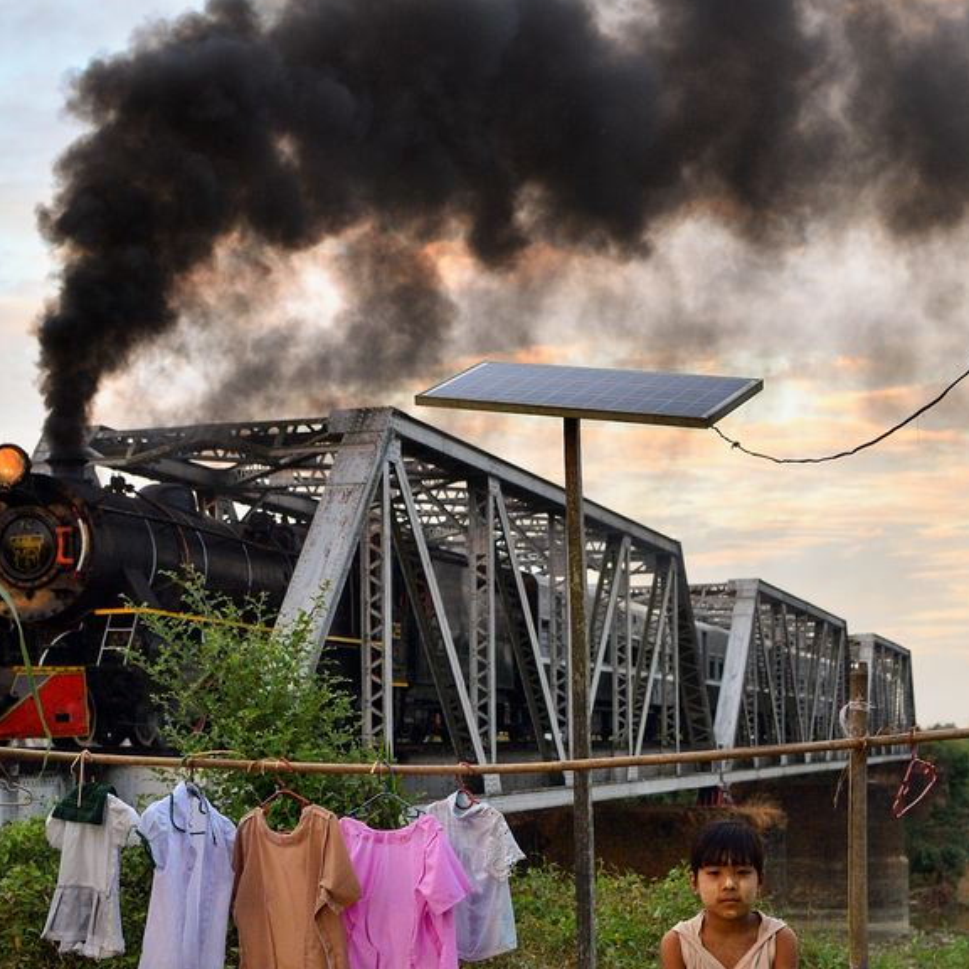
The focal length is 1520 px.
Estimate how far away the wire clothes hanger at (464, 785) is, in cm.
646.9
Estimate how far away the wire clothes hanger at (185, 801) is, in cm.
617.6
